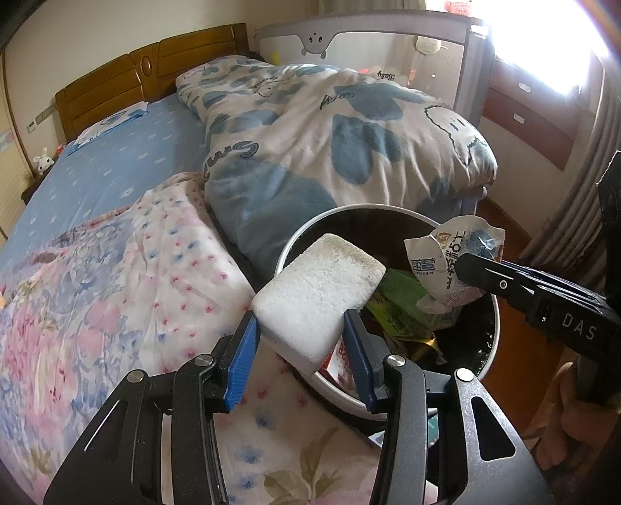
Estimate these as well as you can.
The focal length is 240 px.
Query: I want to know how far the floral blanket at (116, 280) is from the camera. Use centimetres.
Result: Roughly 21.1 centimetres.
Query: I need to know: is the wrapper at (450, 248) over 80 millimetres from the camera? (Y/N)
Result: Y.
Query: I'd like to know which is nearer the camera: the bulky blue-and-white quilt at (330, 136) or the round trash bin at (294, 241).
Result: Should be the round trash bin.
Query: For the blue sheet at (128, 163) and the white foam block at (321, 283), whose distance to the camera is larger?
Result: The blue sheet is further away.
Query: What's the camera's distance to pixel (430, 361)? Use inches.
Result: Depth: 7.1 inches.
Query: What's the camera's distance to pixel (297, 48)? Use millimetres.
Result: Around 1042 millimetres.
